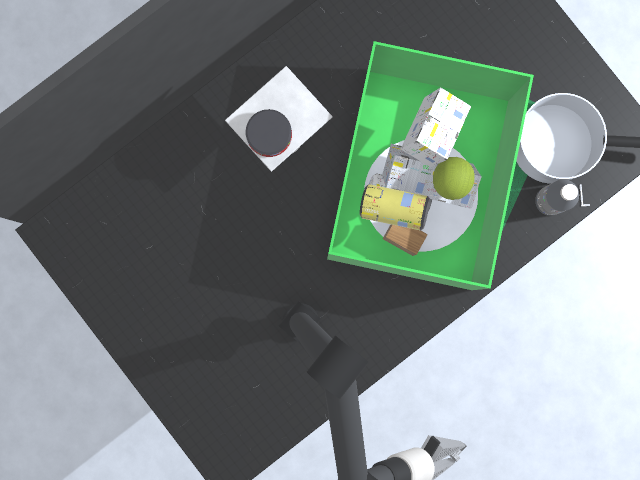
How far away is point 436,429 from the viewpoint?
2680 millimetres

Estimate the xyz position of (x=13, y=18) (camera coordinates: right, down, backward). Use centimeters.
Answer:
(-83.7, -60.5, -274.9)

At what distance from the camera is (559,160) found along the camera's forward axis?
205.5 centimetres

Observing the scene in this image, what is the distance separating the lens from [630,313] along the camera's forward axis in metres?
2.702

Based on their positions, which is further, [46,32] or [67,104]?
[46,32]

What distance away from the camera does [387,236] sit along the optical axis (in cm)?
197.1

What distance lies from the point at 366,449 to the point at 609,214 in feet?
2.982

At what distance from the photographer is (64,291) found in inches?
80.30

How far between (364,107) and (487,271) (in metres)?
0.442

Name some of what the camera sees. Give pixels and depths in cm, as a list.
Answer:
- can (394, 207): 186.3 cm
- block (405, 238): 197.3 cm

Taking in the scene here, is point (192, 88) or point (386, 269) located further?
point (192, 88)

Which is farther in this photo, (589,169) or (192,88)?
(192,88)

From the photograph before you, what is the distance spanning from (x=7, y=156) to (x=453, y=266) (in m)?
0.887

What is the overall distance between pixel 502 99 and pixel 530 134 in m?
0.092

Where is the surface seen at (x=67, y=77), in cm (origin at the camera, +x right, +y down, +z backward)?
(-41.0, -26.4, -163.4)

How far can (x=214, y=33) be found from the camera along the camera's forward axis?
196.0cm

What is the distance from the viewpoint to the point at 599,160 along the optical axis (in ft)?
6.442

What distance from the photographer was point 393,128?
2.059 metres
